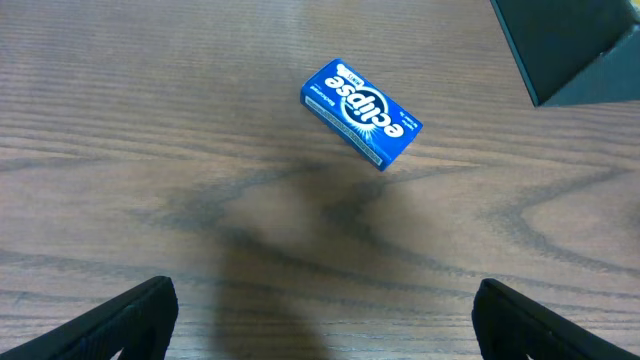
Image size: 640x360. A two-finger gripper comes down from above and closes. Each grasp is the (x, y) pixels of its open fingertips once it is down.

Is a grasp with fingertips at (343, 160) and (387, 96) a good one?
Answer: Yes

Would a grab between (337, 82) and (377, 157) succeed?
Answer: No

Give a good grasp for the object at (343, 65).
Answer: [[322, 145], [388, 93]]

